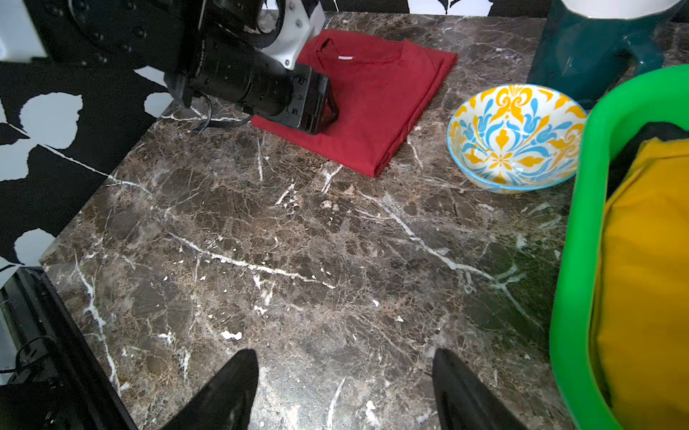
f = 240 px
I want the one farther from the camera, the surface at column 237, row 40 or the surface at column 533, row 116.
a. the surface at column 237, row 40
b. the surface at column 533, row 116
b. the surface at column 533, row 116
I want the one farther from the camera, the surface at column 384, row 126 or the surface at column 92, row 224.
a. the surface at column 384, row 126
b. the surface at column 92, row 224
b. the surface at column 92, row 224
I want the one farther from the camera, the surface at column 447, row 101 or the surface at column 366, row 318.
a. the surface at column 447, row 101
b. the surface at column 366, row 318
a. the surface at column 447, row 101
